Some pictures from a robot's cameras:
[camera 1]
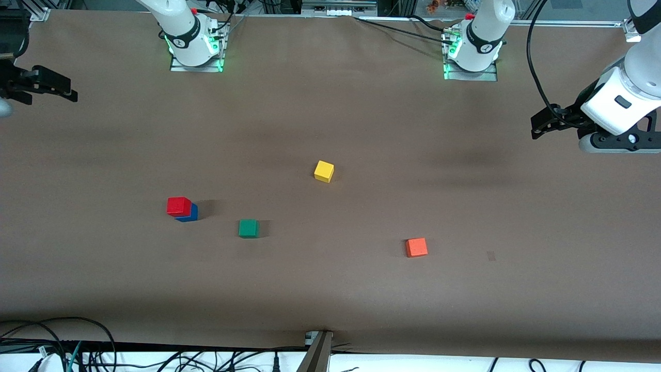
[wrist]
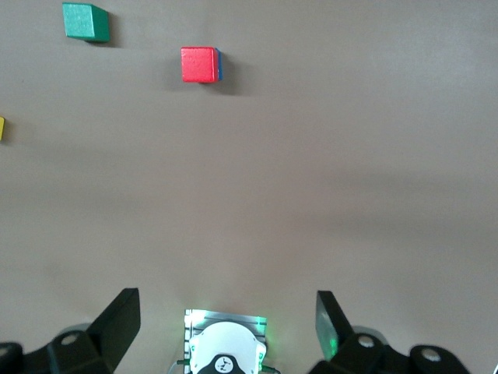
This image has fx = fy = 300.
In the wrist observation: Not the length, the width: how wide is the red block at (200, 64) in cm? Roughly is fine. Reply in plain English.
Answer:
It measures about 5 cm.
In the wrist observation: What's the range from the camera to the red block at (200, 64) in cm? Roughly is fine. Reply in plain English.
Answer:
Maybe 45 cm.
